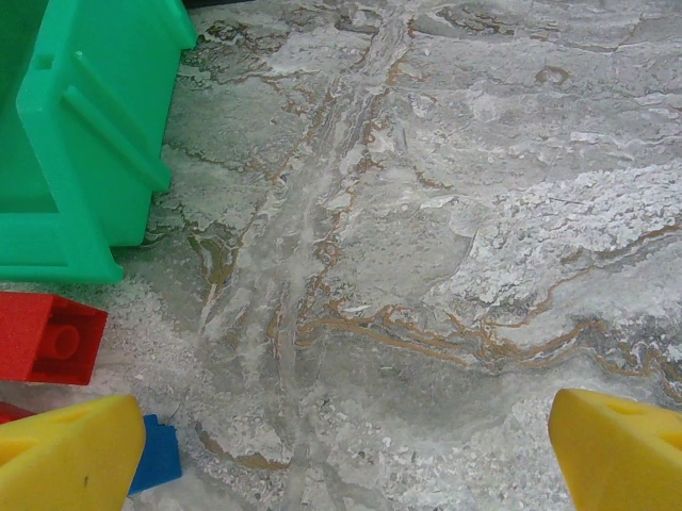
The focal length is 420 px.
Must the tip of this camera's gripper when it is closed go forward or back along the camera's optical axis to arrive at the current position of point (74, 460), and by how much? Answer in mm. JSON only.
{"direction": "back", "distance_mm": 22}

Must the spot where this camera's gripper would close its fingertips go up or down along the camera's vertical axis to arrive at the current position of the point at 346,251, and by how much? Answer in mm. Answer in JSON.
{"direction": "up", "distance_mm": 37}

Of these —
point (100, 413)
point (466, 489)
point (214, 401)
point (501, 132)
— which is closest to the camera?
point (100, 413)

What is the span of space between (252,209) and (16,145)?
14.1 cm

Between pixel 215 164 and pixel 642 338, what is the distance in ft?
0.641

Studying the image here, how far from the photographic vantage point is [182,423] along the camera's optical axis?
163 mm

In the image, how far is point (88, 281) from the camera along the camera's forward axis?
160 millimetres

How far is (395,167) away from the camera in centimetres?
19.0

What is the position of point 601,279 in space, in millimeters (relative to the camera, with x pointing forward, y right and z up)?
(161, 101, -9)

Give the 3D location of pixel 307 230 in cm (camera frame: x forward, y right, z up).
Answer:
(18.5, -1.6, 1.1)

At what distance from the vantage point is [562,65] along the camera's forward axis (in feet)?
0.648

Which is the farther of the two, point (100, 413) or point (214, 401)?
point (214, 401)

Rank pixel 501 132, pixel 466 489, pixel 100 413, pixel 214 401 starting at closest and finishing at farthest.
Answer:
1. pixel 100 413
2. pixel 466 489
3. pixel 214 401
4. pixel 501 132

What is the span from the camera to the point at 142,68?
0.185 meters

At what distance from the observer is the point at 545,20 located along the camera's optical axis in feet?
0.683

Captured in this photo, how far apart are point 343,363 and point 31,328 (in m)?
0.116

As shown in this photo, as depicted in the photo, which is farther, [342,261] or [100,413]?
[342,261]

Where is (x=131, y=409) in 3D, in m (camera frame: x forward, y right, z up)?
(0.090, -0.046, -0.033)

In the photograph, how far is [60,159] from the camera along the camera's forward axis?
0.434 feet

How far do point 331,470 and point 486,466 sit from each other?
2.14 inches

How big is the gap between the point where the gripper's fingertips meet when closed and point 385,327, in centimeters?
7.4

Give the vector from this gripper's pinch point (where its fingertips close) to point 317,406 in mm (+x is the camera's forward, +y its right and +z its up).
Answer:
(65, -11, -22)

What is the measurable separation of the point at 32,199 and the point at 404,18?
0.214m

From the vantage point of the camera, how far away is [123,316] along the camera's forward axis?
0.182m

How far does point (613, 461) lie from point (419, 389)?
8.5 cm

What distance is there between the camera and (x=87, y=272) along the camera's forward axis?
0.154m
